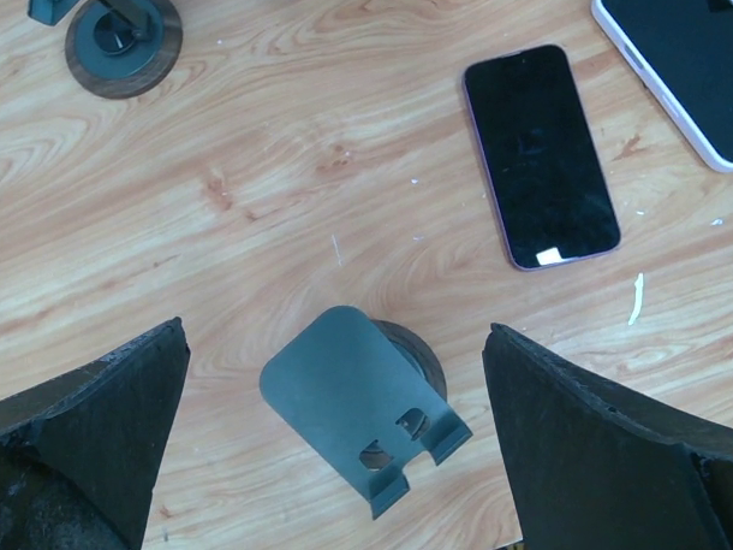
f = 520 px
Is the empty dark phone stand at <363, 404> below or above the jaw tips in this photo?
below
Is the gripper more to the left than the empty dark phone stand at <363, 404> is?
yes
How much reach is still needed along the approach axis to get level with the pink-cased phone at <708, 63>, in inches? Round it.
9 inches
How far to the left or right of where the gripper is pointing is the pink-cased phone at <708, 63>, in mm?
right by 239 millimetres
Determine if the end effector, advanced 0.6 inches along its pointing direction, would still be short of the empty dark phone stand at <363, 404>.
yes
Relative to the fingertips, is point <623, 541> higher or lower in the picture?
lower
